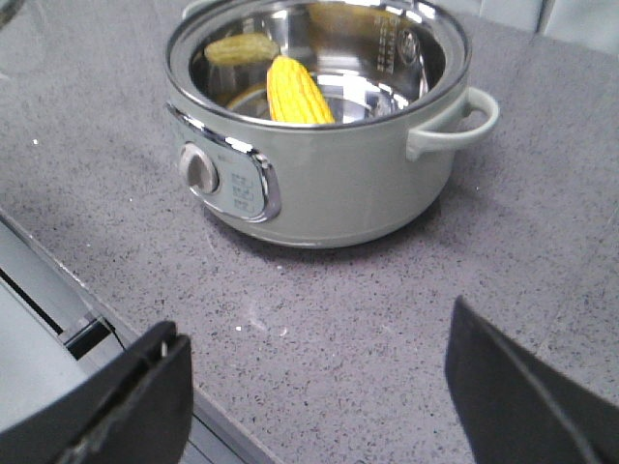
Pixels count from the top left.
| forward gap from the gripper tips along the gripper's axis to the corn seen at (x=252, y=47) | 14.8 inches. |
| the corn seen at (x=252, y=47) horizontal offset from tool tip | Left: 2.2 inches. |
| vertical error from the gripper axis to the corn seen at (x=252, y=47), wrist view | Up: 2.6 inches. |
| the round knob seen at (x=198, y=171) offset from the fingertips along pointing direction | 9.5 inches. |
